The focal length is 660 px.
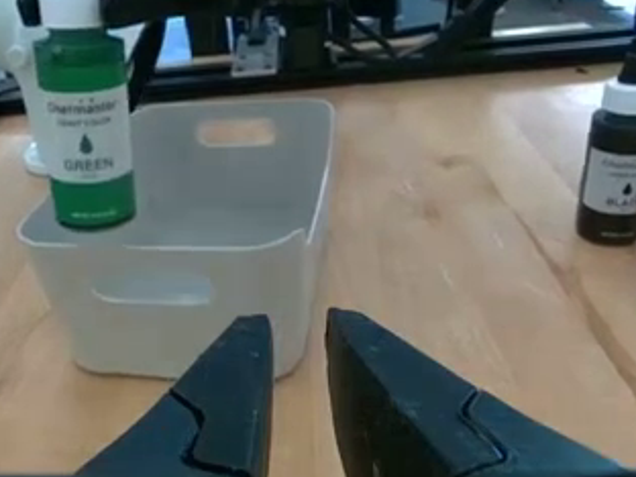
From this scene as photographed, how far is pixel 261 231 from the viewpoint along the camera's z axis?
45.1cm

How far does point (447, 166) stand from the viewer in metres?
0.545

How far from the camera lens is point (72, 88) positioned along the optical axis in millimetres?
238

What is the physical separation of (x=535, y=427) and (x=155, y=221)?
409 mm

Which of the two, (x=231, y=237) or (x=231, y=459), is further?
(x=231, y=237)

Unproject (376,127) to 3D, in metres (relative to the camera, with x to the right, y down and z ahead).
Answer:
(0.052, -0.105, 0.630)

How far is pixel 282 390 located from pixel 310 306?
1.99 inches

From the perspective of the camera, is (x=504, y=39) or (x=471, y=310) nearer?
(x=471, y=310)

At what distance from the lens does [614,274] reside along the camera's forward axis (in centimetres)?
40.2

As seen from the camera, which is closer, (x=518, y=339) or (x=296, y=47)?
(x=518, y=339)

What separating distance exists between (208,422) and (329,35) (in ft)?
2.431

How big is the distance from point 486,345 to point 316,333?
0.087 meters

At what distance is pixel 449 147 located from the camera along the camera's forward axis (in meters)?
0.579

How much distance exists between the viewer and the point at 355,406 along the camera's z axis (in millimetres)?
90

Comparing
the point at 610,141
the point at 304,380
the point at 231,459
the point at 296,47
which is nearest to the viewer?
the point at 231,459

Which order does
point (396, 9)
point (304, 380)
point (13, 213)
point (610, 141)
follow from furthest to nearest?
point (396, 9) > point (13, 213) > point (610, 141) > point (304, 380)

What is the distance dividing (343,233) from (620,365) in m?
0.188

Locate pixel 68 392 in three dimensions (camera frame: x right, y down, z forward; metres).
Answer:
(-0.129, 0.080, 0.329)

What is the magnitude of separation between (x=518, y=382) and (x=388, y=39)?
0.567m

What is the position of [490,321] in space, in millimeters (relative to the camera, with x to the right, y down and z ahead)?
(90, 44, 370)

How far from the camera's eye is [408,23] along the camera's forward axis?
1009 mm

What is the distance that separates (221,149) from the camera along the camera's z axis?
0.434 meters

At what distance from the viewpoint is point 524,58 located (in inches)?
29.68
